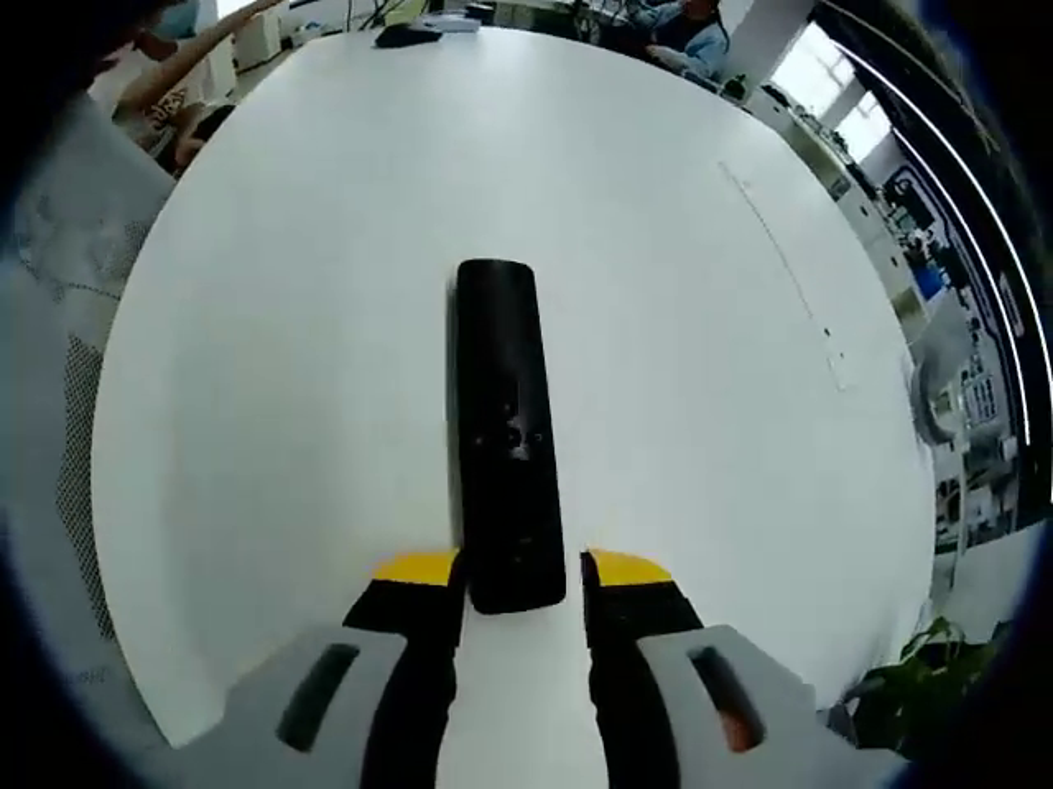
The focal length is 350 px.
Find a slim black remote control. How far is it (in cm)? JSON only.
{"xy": [510, 493], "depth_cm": 12.6}
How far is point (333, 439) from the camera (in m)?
0.127
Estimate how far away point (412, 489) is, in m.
0.129
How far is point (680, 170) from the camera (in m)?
0.259
